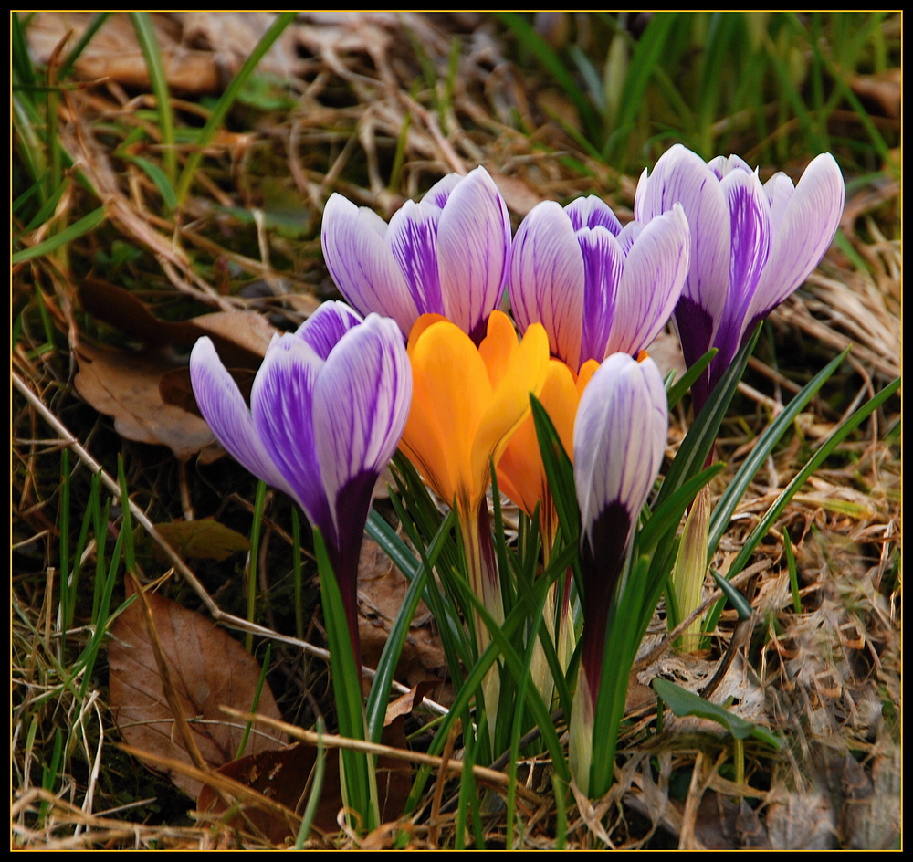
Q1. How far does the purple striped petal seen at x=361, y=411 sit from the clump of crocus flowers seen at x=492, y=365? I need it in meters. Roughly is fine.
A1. 0.04 meters.

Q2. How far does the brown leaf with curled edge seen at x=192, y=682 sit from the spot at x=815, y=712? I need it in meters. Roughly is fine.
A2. 0.16 meters.

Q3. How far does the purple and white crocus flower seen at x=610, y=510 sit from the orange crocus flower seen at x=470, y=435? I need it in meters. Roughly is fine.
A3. 0.04 meters.

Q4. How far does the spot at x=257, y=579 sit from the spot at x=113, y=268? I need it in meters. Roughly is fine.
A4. 0.15 meters.

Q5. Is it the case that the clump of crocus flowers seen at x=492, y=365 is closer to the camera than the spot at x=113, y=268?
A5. Yes.

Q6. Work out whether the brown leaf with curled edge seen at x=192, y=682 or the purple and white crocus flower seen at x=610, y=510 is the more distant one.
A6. The brown leaf with curled edge.

